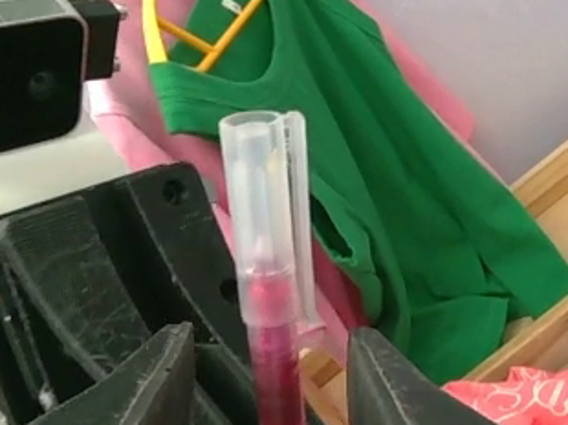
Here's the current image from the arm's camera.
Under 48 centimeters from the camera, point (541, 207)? nope
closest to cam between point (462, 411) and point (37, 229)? point (462, 411)
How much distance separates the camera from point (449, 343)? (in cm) 68.0 centimeters
